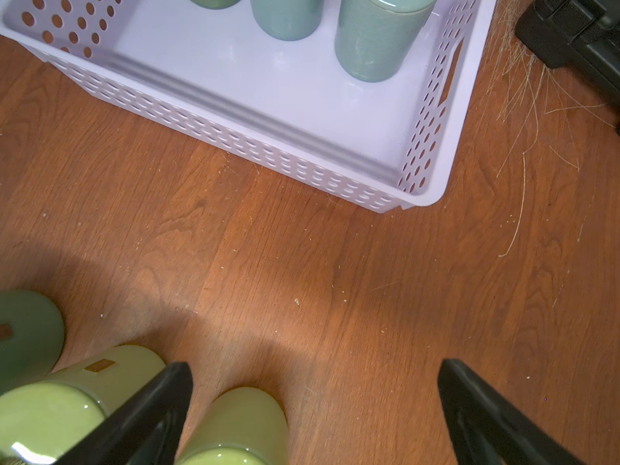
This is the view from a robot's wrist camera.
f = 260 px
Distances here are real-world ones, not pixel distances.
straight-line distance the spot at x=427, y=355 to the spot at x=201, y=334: 21.1 cm
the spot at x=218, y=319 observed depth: 24.0 cm
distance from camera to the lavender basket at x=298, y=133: 26.5 cm
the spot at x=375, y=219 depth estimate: 26.1 cm
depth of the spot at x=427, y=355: 24.8 cm
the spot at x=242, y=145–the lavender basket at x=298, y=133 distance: 6.7 cm
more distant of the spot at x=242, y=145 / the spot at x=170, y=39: the spot at x=170, y=39
